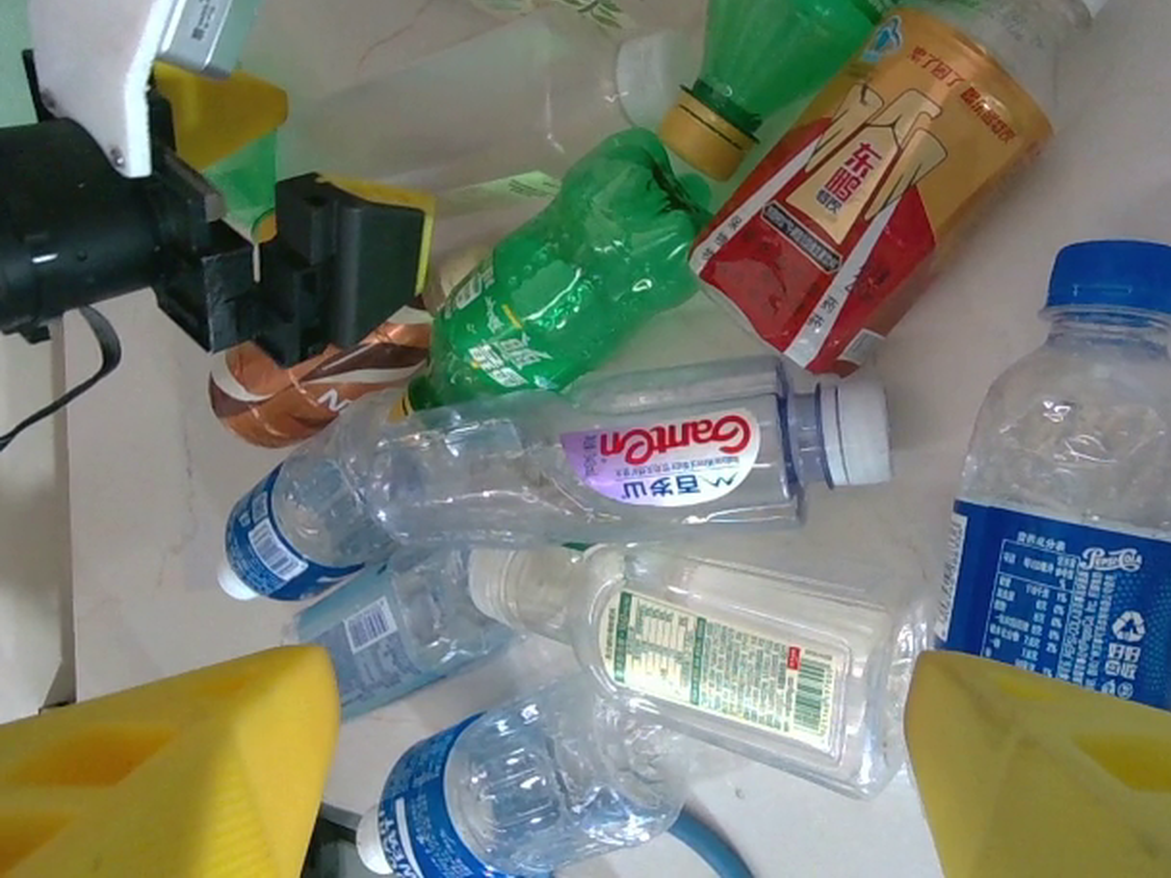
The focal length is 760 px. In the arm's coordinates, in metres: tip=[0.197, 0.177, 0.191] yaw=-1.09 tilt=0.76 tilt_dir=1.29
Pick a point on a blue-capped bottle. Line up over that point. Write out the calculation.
Blue-capped bottle: at (1081, 520)
Going straight down, the gripper lands at: (935, 536)
Error right in the picture ≈ 0.043 m
Error up in the picture ≈ 0.013 m
Picture right, in the arm's axes = (cos(yaw), sin(yaw)) = (cos(-1.09), sin(-1.09)) = (0.462, -0.887)
Picture up, in the arm's axes = (-sin(yaw), cos(yaw)) = (0.887, 0.462)
Move = error right * picture right + error up * picture up = 0.043 * (0.462, -0.887) + 0.013 * (0.887, 0.462) = (0.031, -0.032) m
New position = tip + move = (0.197, 0.177) + (0.031, -0.032) = (0.228, 0.145) m
Length of the move = sqrt(0.031^2 + (-0.032)^2) = 0.045 m
Lined up before moving (within 0.02 m)? 0.045 >= 0.02, so no
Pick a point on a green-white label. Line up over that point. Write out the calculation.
Green-white label: at (682, 657)
Going straight down, the gripper lands at: (935, 536)
Error right in the picture ≈ -0.060 m
Error up in the picture ≈ -0.034 m
Picture right, in the arm's axes = (cos(yaw), sin(yaw)) = (cos(-1.09), sin(-1.09)) = (0.462, -0.887)
Picture up, in the arm's axes = (-sin(yaw), cos(yaw)) = (0.887, 0.462)
Move = error right * picture right + error up * picture up = -0.060 * (0.462, -0.887) + (-0.034) * (0.887, 0.462) = (-0.058, 0.038) m
New position = tip + move = (0.197, 0.177) + (-0.058, 0.038) = (0.139, 0.215) m
Length of the move = sqrt((-0.058)^2 + 0.038^2) = 0.069 m
Lined up before moving (within 0.02 m)? 0.069 >= 0.02, so no
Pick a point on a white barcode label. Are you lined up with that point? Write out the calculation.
White barcode label: at (370, 626)
Going straight down, the gripper lands at: (935, 536)
Error right in the picture ≈ -0.209 m
Error up in the picture ≈ -0.048 m
Picture right, in the arm's axes = (cos(yaw), sin(yaw)) = (cos(-1.09), sin(-1.09)) = (0.462, -0.887)
Picture up, in the arm's axes = (-sin(yaw), cos(yaw)) = (0.887, 0.462)
Move = error right * picture right + error up * picture up = -0.209 * (0.462, -0.887) + (-0.048) * (0.887, 0.462) = (-0.139, 0.163) m
New position = tip + move = (0.197, 0.177) + (-0.139, 0.163) = (0.058, 0.340) m
Length of the move = sqrt((-0.139)^2 + 0.163^2) = 0.214 m
Lined up (within 0.02 m)? 0.214 >= 0.02, so no
